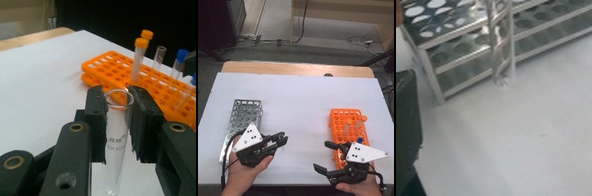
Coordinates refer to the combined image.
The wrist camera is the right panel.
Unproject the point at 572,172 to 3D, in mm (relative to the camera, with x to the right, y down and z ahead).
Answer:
(62, 58, 255)

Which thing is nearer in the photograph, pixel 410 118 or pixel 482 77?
pixel 410 118

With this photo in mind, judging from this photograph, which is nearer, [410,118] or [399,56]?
[410,118]

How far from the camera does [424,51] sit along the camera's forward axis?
0.30m

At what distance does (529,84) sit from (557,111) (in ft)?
0.15

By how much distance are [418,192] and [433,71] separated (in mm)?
107

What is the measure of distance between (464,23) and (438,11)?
39 millimetres

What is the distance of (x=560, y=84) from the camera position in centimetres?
32.9

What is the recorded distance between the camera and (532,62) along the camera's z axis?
14.27 inches

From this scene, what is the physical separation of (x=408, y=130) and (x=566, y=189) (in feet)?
0.59

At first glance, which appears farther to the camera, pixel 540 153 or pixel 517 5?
pixel 517 5

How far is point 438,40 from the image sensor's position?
0.30 m

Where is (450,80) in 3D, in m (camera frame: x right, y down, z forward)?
(-0.042, -0.018, 0.335)

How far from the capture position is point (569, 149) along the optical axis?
0.890ft

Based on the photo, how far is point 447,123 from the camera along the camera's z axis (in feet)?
1.04

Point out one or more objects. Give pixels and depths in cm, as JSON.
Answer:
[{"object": "tube", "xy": [502, 32], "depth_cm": 20.2}]

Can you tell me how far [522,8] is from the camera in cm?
31.8

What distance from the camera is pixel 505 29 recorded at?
197 mm
